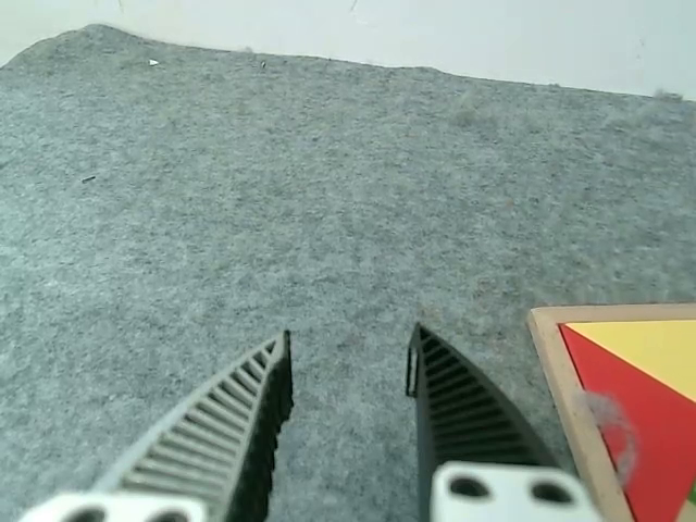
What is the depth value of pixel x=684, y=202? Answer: 29.9 centimetres.
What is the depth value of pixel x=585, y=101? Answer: 38.2 centimetres.
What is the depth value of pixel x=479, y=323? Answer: 24.1 centimetres.
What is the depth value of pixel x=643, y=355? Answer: 21.6 centimetres.
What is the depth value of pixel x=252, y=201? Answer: 30.9 centimetres.
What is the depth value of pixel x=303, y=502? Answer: 18.6 centimetres.
